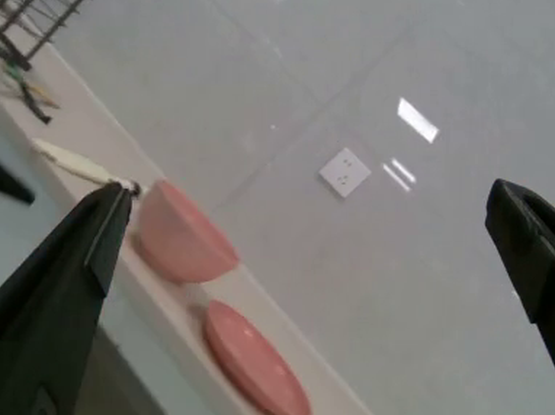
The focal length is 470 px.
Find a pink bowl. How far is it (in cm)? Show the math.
Location: (183, 247)
Edges: (141, 204), (215, 278)
Apparent span = sqrt((215 - 141)^2 + (278 - 204)^2) = 105 px
Actual span ≈ 12.7 cm
Depth = focal length * actual span / apparent span = 470 * 12.7 / 105 = 56.8 cm
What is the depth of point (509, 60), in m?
1.065
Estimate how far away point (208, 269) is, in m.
0.542
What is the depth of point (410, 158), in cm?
107.4
